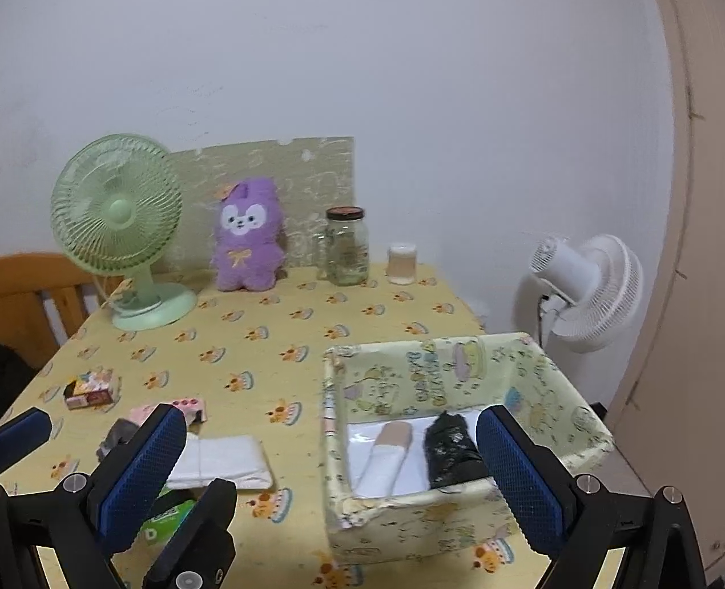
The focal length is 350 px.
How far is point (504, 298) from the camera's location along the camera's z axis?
89.6 centimetres

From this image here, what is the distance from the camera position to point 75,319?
69.8 cm

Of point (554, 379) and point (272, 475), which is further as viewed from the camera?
point (272, 475)

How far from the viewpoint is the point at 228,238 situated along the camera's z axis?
0.63 metres

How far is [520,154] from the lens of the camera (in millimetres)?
747

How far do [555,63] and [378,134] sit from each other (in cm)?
53.0

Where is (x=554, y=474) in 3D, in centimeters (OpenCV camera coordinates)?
(4.9, 4.3, 6.9)

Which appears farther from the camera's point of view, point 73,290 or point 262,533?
point 73,290

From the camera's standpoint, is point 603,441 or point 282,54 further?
point 282,54

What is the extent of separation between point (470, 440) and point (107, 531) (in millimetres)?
291

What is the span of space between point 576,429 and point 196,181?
30.18 inches

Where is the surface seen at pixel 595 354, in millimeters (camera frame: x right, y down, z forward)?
(844, 203, 1052)

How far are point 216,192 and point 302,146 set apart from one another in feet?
0.68

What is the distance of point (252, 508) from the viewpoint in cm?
24.8

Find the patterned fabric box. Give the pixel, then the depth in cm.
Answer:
(453, 537), 19.4 cm

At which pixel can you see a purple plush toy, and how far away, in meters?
[248,243], 0.632 meters

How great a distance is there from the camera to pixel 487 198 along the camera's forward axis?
0.78m

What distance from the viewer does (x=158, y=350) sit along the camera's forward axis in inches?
18.31

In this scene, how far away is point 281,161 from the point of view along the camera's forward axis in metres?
0.68
